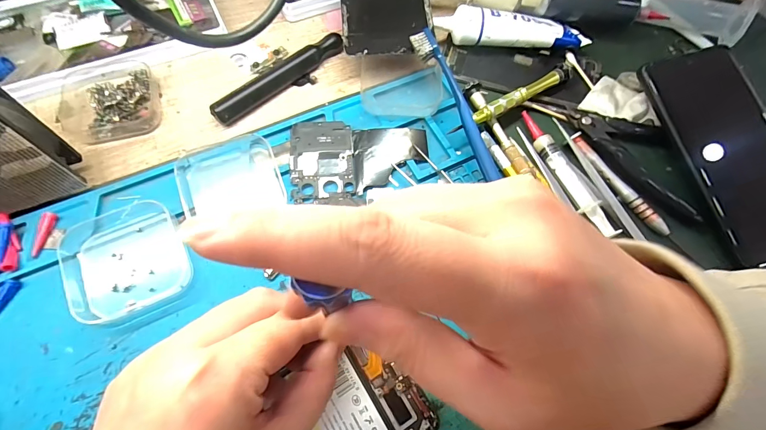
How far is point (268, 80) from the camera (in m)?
0.278
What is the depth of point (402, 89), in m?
0.282
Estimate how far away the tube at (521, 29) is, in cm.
30.2
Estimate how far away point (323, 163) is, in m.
0.250
